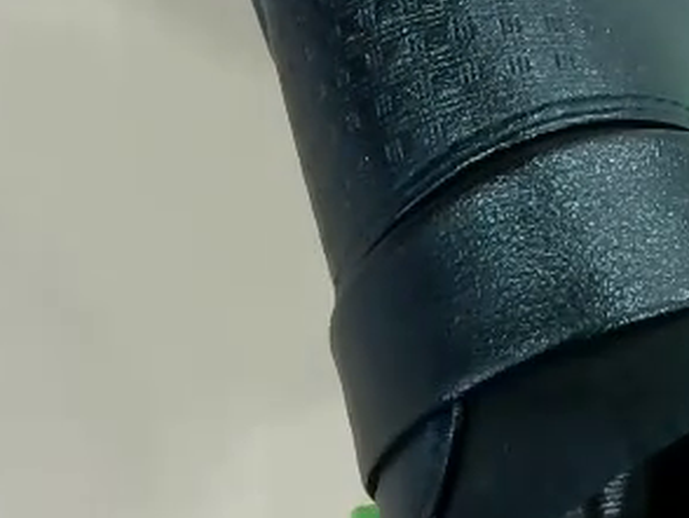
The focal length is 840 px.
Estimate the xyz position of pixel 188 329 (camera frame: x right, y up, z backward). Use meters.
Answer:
(-0.063, -0.028, -0.337)

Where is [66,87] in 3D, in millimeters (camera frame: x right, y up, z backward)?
(-102, 64, -297)

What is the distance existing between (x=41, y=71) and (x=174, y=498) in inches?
7.49

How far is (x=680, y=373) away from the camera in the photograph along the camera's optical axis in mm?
85

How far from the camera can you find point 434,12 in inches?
4.06

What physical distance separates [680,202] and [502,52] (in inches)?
1.10

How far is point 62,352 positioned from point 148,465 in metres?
0.06

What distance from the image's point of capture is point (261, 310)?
0.34 meters

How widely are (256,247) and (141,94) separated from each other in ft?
0.25

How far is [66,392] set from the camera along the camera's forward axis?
0.33 meters

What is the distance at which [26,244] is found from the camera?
31.0cm

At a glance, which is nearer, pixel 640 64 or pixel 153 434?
pixel 640 64

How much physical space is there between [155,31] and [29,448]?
178 millimetres

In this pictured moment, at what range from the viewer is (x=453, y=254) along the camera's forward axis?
95 millimetres

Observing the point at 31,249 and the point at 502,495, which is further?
the point at 31,249

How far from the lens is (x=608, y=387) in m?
0.09

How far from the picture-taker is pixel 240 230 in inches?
13.04

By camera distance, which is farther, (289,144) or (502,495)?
(289,144)

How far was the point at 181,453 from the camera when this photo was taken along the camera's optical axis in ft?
1.16

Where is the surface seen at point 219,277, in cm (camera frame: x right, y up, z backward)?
(-5.0, -0.7, -33.5)
